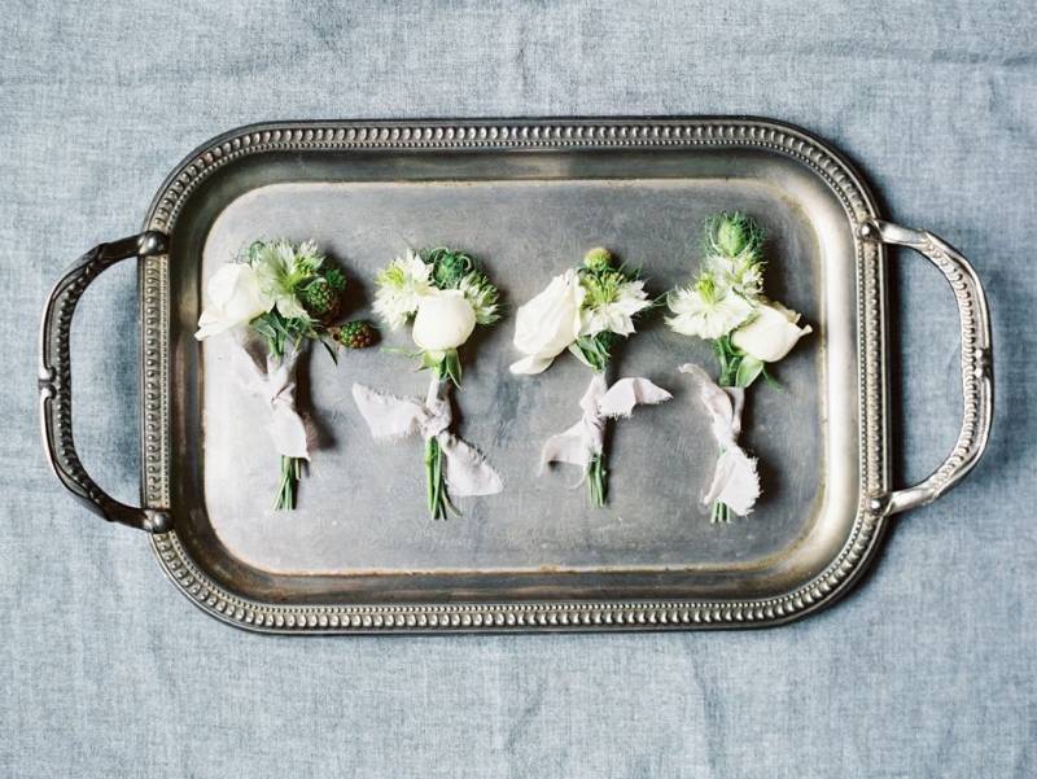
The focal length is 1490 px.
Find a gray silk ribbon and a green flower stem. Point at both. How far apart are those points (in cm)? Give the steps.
Gray silk ribbon: pixel (429, 427), depth ≈ 64.7 cm
Green flower stem: pixel (725, 380), depth ≈ 65.1 cm
Gap in the image plane ≈ 13.0 cm
Depth gap = 65.1 - 64.7 = 0.4 cm
Total distance = √(gap in the image plane² + depth gap²) = √(13.0² + 0.4²) = 13.0 cm
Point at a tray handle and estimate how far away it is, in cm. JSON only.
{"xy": [62, 380], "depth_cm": 62.7}
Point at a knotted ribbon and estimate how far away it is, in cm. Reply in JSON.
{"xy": [726, 434], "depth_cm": 64.9}
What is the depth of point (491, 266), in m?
0.66
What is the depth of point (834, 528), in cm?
65.9
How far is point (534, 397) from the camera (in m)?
0.66
